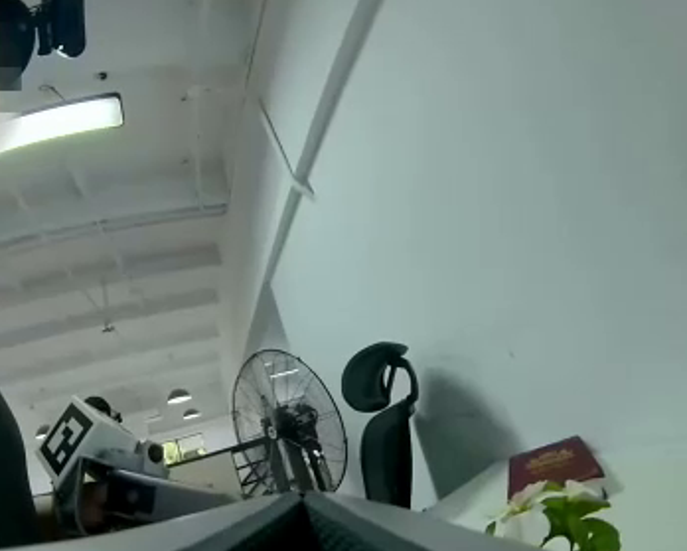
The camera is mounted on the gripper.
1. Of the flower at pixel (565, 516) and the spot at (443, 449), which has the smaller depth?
The flower at pixel (565, 516)
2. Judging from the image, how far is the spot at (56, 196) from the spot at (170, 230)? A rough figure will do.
Roughly 4 ft
